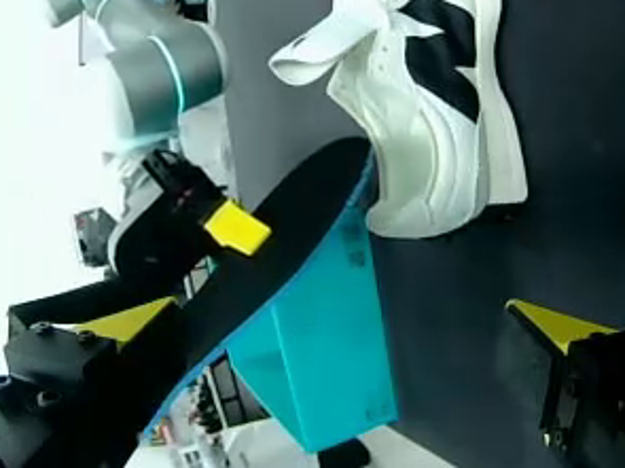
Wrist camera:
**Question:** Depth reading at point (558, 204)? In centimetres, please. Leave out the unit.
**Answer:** 29.4

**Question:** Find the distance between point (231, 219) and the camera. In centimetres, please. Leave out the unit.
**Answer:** 29.0

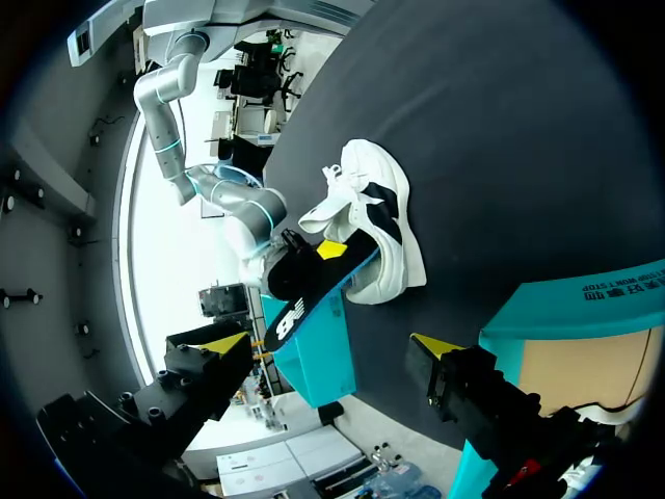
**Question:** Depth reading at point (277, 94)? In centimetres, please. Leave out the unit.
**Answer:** 280.2

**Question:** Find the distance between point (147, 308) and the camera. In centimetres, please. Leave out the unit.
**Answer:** 227.8

